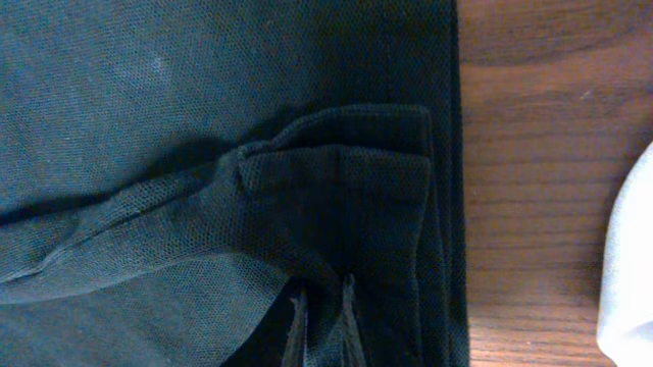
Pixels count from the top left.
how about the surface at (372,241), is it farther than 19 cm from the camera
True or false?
False.
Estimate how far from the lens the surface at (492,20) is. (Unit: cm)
7.4 cm.
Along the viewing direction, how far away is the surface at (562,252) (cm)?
8.4 cm.
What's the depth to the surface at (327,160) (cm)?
8.5 cm.
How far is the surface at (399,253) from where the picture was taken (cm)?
8.6 cm.
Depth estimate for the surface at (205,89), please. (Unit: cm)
8.8 cm.
